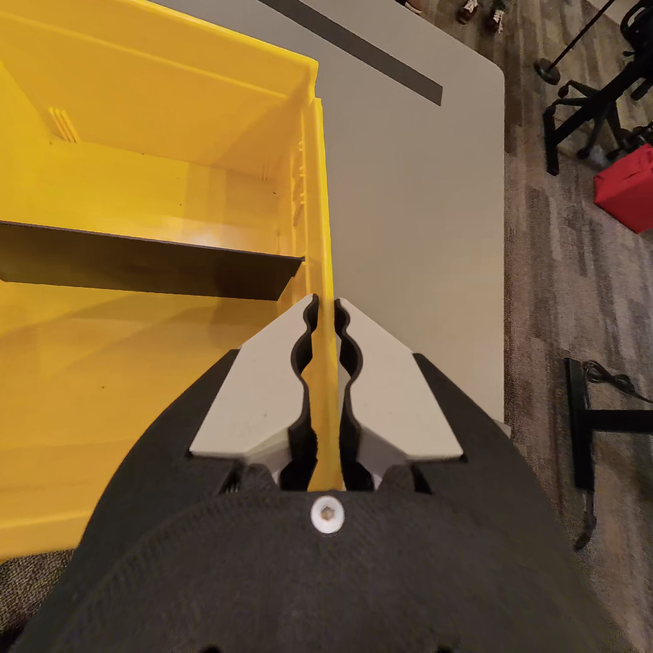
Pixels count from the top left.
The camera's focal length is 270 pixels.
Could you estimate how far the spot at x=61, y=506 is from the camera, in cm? Around 13.2 centimetres.
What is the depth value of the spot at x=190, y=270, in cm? Around 18.1 centimetres.
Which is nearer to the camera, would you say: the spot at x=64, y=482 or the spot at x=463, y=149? The spot at x=64, y=482.
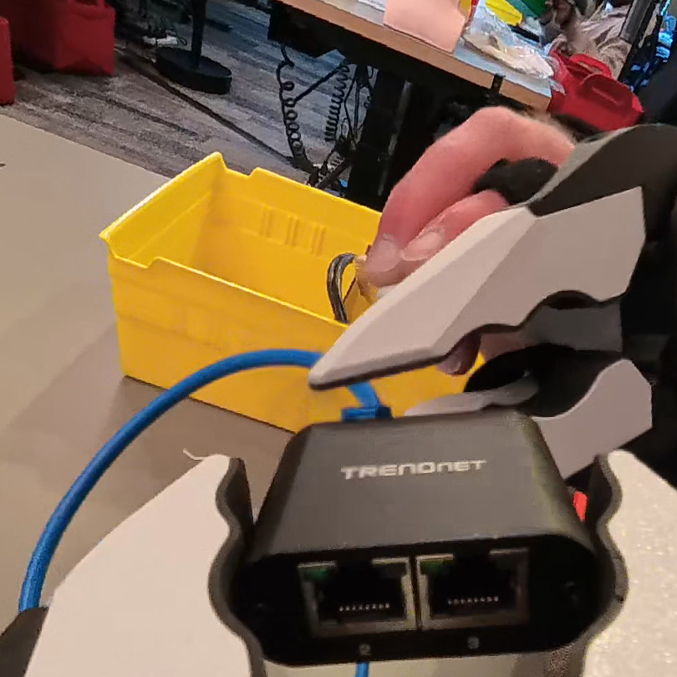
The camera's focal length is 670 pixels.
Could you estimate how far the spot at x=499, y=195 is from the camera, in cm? Around 19.9 centimetres.
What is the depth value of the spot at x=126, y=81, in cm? Around 367.5 centimetres.
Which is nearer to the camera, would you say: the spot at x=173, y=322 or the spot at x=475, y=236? The spot at x=475, y=236.
